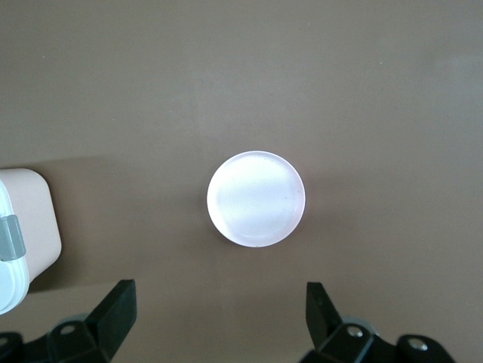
How long is a straight line from the fingertips to the pink plate located at (256, 198)?
0.407 meters from the fingertips.
From the fingertips, how far forward (along the gripper axis) is the white box located at (23, 235)?
It's 0.281 meters.
Right or left: which way to slide the gripper toward the white box located at (23, 235)?
Left, no doubt.
